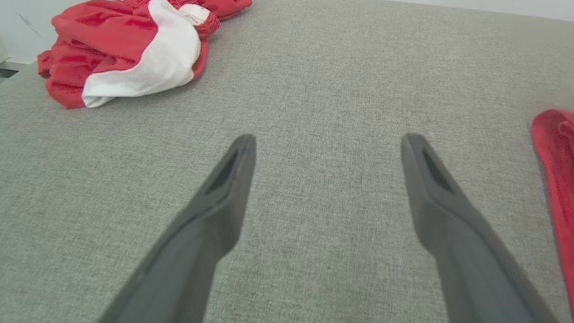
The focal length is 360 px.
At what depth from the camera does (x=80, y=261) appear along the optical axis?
192 millimetres

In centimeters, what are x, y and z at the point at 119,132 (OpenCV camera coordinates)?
(-11.2, -2.0, 25.0)

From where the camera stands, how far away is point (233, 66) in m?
0.296

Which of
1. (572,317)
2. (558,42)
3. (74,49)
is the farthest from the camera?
(558,42)

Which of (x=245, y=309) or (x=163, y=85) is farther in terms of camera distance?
(x=163, y=85)

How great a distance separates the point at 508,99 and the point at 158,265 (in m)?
0.266

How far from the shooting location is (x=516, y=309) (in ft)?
0.196

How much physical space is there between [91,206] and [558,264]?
0.825 ft

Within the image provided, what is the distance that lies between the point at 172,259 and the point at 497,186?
193 mm

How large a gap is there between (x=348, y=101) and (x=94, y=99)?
18.1 centimetres

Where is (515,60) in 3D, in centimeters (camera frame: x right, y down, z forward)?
(19.9, -8.8, 28.5)

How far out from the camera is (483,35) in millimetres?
326

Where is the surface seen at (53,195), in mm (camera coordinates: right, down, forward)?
(-136, 19, 220)

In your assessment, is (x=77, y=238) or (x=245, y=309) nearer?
(x=245, y=309)

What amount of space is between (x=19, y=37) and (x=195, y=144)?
32.94 inches

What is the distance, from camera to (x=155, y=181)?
0.220 metres

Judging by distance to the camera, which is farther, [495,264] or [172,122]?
[172,122]

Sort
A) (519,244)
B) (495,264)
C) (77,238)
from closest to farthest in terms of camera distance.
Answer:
1. (495,264)
2. (519,244)
3. (77,238)

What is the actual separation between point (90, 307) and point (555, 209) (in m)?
0.242

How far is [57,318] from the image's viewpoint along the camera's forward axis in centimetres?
17.5

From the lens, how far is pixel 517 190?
195 millimetres

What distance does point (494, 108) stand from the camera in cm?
24.1

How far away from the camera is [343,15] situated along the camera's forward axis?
370mm
